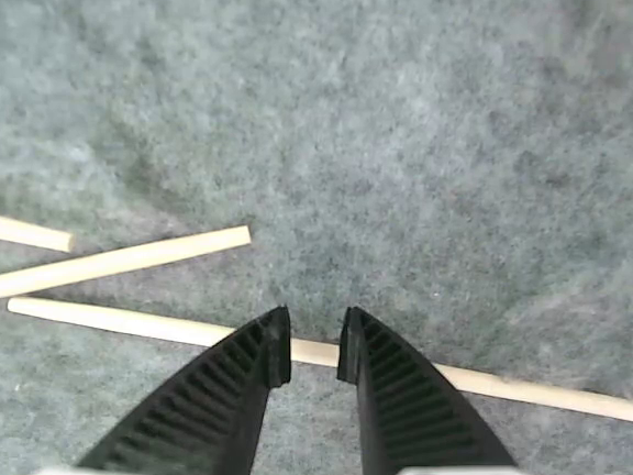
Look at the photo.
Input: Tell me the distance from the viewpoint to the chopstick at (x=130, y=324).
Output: Depth: 12.9 cm.
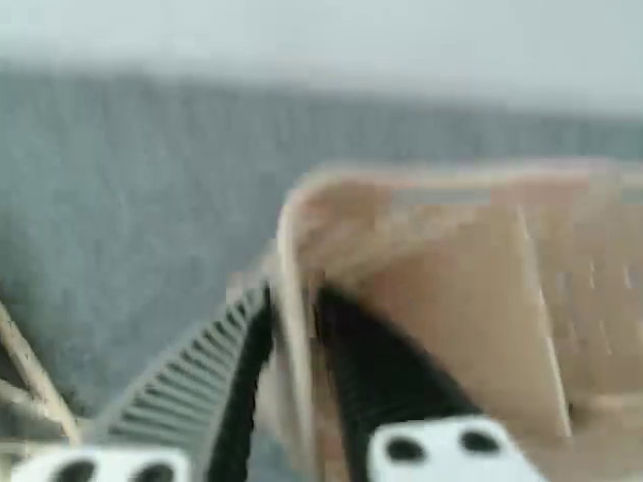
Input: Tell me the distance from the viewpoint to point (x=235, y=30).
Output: Depth: 29.8 cm.
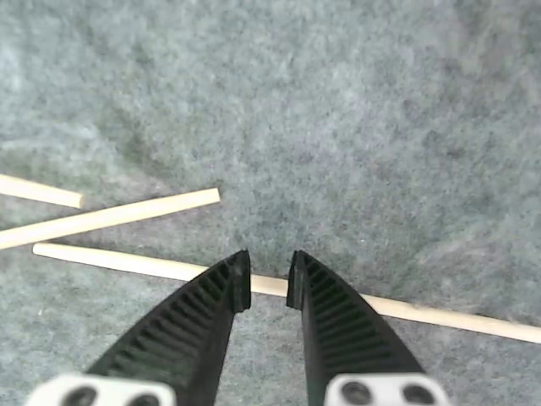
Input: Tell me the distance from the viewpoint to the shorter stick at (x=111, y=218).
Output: Depth: 12.3 cm.
